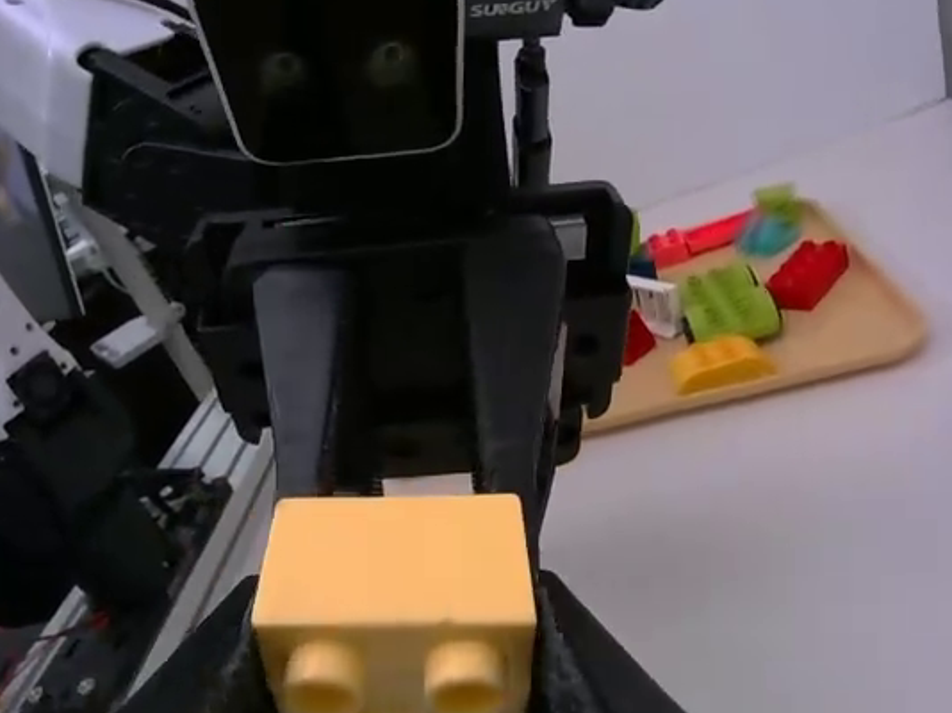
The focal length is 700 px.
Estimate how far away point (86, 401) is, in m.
0.431
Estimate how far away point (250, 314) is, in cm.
15.8
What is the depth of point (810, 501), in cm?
36.0
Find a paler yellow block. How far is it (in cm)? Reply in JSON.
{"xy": [393, 606], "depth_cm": 7.9}
